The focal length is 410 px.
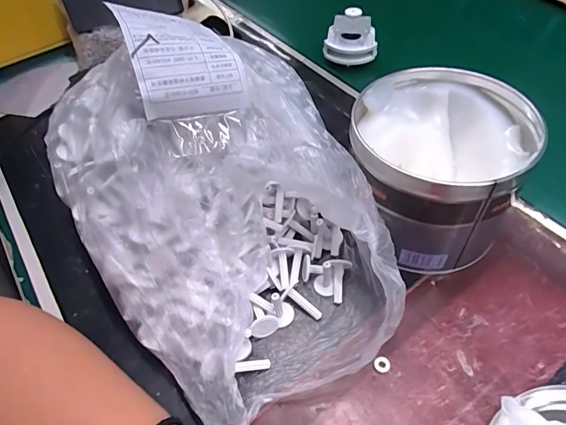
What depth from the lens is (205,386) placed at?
0.26m

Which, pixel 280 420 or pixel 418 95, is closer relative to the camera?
pixel 280 420

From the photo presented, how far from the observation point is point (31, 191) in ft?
1.32

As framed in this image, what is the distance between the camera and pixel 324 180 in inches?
10.26

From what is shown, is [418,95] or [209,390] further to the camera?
[418,95]

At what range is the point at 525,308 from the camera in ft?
0.97

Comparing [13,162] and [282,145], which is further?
[13,162]

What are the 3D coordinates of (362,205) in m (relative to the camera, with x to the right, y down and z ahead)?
(0.051, -0.004, 0.264)

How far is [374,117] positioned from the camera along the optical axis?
32.7cm

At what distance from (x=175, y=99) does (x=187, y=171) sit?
1.89 inches

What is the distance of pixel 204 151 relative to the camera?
289mm

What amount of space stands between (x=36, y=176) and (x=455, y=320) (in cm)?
40.4

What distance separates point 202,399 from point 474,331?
19.1cm

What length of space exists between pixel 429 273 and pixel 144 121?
0.24 meters

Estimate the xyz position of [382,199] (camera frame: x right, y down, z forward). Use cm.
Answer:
(6.8, -0.9, 27.8)

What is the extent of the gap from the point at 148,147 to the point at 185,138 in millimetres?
25

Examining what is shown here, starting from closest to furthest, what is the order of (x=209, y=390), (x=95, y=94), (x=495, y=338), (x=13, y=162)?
(x=209, y=390)
(x=495, y=338)
(x=95, y=94)
(x=13, y=162)

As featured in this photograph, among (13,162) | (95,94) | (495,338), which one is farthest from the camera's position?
(13,162)

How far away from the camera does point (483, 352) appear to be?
10.93 inches

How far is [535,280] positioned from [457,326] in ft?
0.25

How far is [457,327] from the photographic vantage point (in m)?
0.29

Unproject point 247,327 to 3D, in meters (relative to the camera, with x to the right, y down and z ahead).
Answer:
(-0.024, 0.079, 0.279)

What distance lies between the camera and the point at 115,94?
0.30 metres
